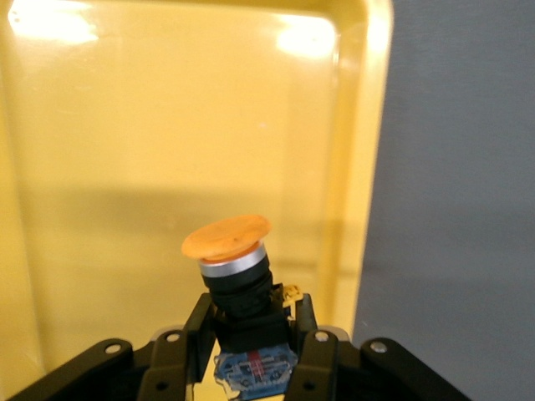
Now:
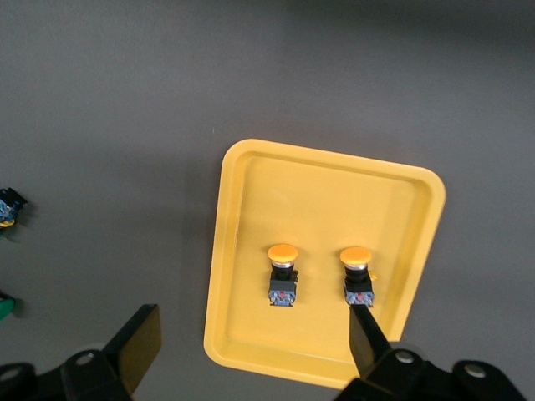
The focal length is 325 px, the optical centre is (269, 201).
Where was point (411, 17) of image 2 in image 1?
out of view
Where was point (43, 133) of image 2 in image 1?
out of view
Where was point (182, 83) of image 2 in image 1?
out of view
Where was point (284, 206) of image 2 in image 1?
[94, 99]
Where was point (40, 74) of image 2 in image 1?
out of view
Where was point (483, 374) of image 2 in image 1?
on the gripper
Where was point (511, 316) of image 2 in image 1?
out of view
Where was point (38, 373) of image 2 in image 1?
on the gripper
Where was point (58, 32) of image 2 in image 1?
out of view
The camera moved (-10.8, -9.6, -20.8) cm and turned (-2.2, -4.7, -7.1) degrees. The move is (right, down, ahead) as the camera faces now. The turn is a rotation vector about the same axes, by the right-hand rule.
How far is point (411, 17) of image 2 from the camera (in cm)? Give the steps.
Same point in image 1: out of view, so can't triangulate
Depth by eye ≈ 35.4 cm
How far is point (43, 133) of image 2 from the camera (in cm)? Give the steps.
Same point in image 1: out of view, so can't triangulate
Depth by eye ≈ 43.2 cm
